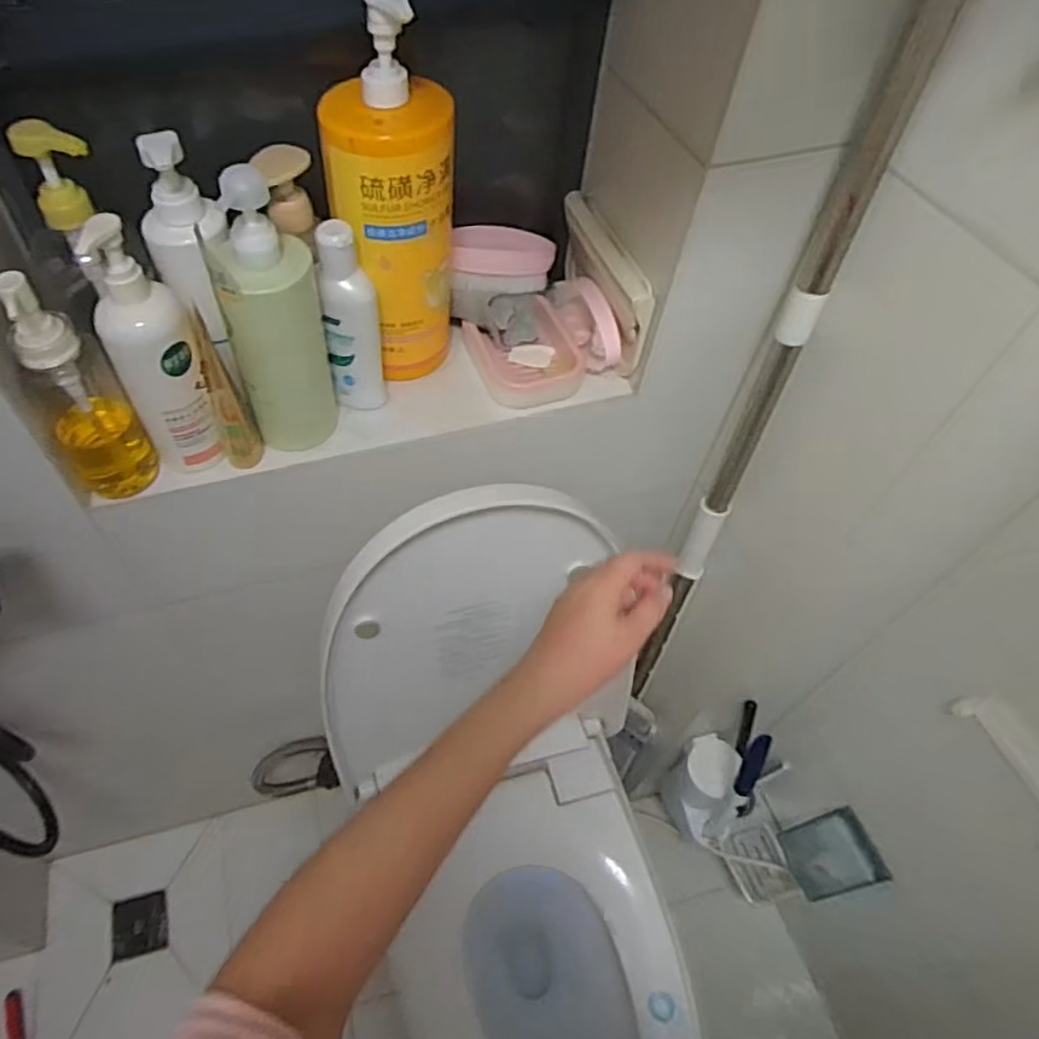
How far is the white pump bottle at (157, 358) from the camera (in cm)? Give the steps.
Edge pixels: (89, 218), (212, 464)
True span ≈ 22.2 cm
Apparent span = √((212 - 89)² + (464 - 218)²) = 275 px
Focal length ≈ 690 px
Distance from the camera = focal length · true span / apparent span = 690 · 22.2 / 275 = 55.7 cm
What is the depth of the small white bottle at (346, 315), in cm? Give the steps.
Edge pixels: (338, 219), (362, 411)
True span ≈ 17.3 cm
Apparent span = √((362 - 338)² + (411 - 219)²) = 193 px
Distance from the camera = focal length · true span / apparent span = 690 · 17.3 / 193 = 61.8 cm
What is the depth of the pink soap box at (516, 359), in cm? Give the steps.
Edge pixels: (498, 297), (562, 400)
True span ≈ 12.3 cm
Apparent span = √((562 - 498)² + (400 - 297)²) = 121 px
Distance from the camera = focal length · true span / apparent span = 690 · 12.3 / 121 = 70.1 cm
